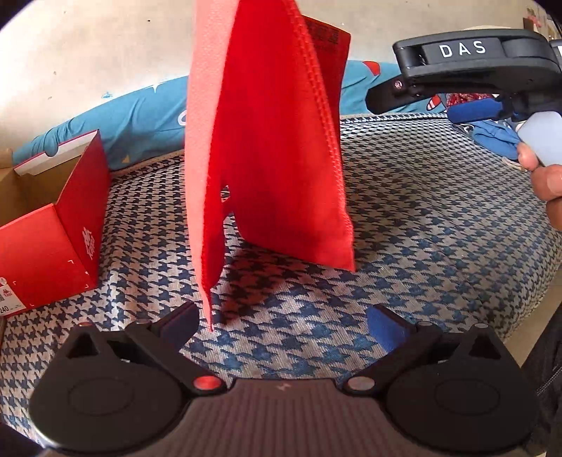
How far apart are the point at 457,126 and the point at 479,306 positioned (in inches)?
23.89

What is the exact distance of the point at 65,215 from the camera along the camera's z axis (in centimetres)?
19.7

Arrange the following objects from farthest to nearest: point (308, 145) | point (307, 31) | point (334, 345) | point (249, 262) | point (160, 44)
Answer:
1. point (160, 44)
2. point (249, 262)
3. point (334, 345)
4. point (308, 145)
5. point (307, 31)

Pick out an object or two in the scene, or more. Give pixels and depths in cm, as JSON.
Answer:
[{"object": "bag", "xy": [278, 141], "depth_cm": 15.2}, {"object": "bed", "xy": [422, 246], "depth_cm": 25.8}]

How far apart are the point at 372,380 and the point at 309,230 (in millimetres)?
165

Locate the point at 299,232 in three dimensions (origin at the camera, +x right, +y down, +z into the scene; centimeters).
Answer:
(1.4, -1.1, 22.9)

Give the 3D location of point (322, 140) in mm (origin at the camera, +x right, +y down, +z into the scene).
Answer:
(21, -56, 132)

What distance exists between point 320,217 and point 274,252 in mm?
90

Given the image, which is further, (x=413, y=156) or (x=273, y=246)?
(x=413, y=156)

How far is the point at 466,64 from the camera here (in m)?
0.067

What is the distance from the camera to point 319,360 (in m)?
0.181

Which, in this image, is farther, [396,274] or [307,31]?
[396,274]

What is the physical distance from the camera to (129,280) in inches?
9.75

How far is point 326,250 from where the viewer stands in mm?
233

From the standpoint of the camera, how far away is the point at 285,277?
242mm

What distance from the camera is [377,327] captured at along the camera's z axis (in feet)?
0.397

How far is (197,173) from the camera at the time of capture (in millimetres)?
115

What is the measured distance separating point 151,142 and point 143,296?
0.383 m
